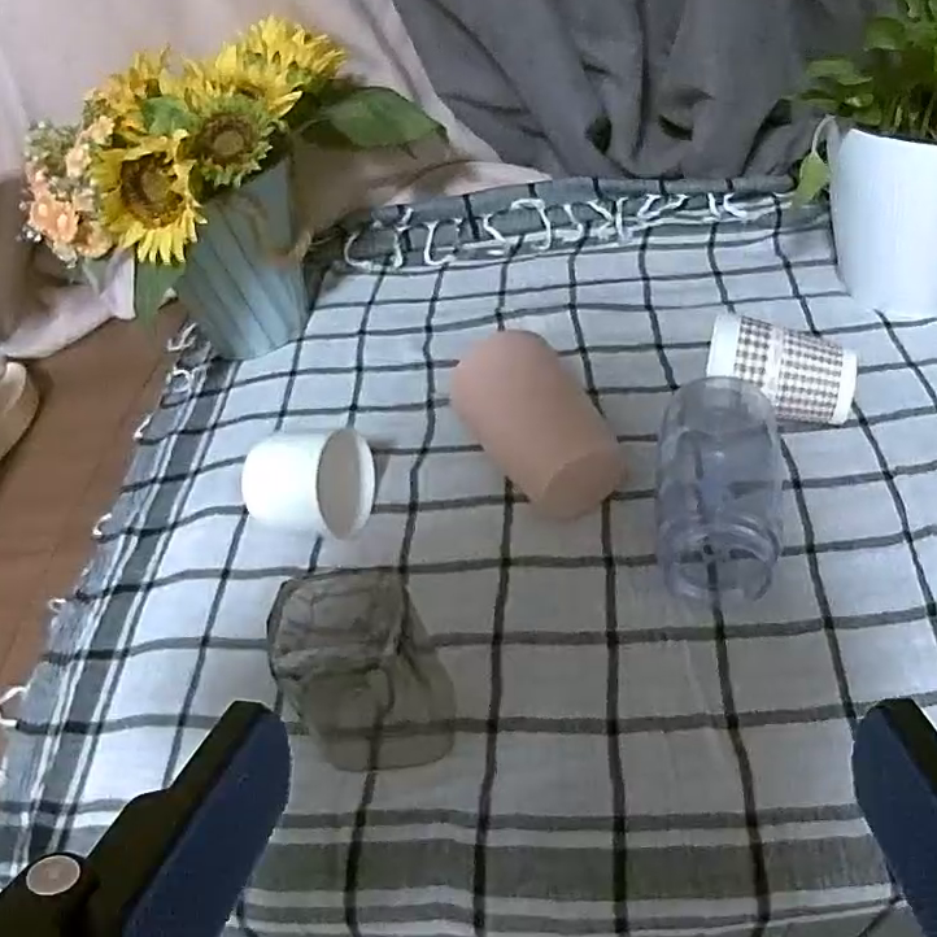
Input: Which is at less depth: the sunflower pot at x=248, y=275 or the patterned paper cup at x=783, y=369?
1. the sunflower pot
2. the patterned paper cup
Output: 2
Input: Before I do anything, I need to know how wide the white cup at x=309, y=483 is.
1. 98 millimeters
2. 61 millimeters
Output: 2
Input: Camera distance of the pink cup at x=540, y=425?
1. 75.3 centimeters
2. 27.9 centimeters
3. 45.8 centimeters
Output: 3
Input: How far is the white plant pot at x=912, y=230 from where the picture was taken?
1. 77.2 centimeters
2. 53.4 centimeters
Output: 2
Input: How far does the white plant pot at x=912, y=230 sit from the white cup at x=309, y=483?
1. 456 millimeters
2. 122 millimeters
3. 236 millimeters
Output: 1
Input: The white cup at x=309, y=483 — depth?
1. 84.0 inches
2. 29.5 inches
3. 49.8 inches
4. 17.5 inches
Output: 4
